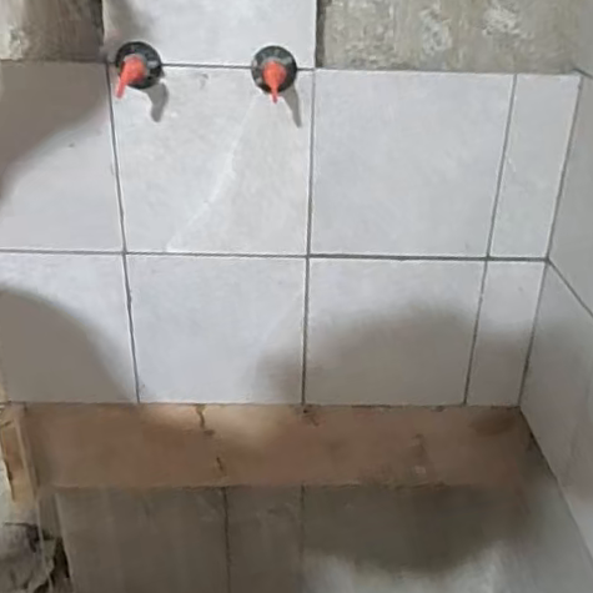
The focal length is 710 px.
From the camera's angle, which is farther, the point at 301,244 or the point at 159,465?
the point at 159,465

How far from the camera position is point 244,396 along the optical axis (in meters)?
0.648

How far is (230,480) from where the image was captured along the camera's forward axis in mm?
700

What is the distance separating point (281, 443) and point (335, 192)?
0.832 feet

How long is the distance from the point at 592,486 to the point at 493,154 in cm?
25.6

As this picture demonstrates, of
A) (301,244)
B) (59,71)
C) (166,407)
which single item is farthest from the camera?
(166,407)

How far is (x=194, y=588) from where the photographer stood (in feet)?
2.573

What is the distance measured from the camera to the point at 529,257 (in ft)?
1.929

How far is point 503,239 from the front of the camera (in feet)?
1.902

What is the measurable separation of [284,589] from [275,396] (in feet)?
0.917

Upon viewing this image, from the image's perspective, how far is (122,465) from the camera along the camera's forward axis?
2.201 ft

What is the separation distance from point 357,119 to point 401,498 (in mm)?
396

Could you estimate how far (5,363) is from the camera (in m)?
0.626

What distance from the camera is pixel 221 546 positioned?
75.9 centimetres

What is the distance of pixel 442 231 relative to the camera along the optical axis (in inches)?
22.76

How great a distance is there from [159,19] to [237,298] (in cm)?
22.9

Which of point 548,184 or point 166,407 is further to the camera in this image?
point 166,407

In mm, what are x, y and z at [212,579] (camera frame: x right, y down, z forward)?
(-92, 312, 782)

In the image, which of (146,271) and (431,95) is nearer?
(431,95)

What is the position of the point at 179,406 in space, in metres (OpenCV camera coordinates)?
(-0.107, 0.101, 0.650)

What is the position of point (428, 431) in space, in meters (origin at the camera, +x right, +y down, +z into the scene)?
(0.126, 0.129, 0.676)

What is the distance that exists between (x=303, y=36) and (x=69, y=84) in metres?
0.175

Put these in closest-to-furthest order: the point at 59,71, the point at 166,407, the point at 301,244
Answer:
the point at 59,71 → the point at 301,244 → the point at 166,407
